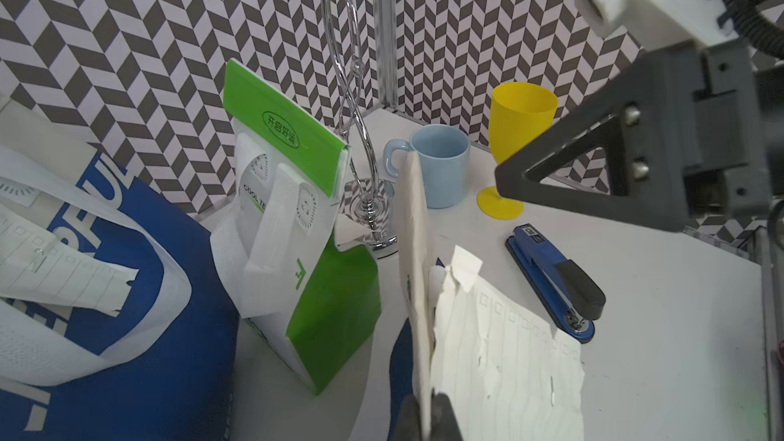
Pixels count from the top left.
- Please report the distance between the lens and the dark blue stapler. (Unit: mm)
- 364 mm
- Actual length of the dark blue stapler, please. (Unit: mm)
- 146 mm
- From this photo, how wide is the dark blue stapler? (Unit: mm)
- 58 mm
